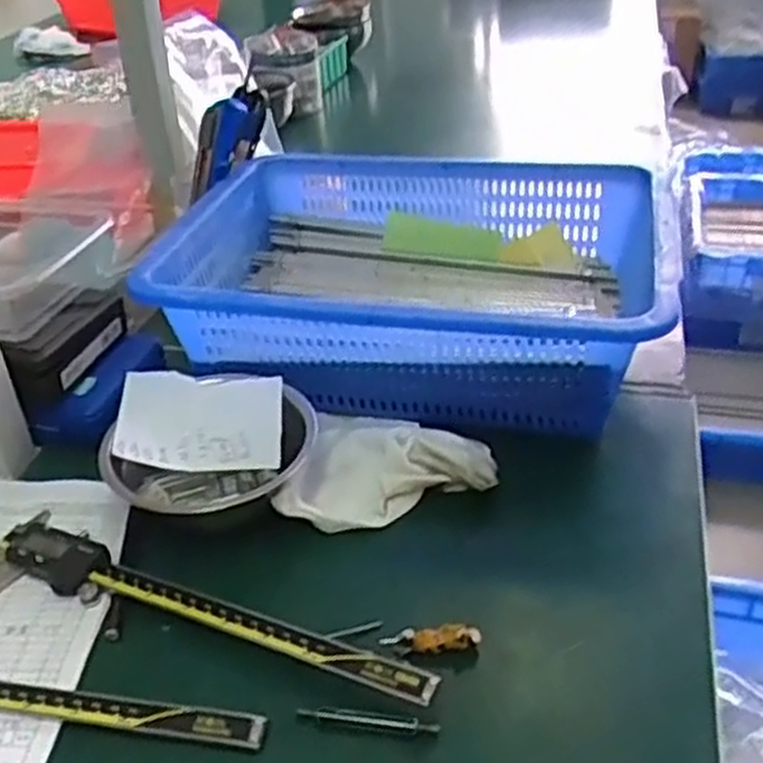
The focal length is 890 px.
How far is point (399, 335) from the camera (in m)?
0.610
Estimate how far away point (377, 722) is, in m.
0.426
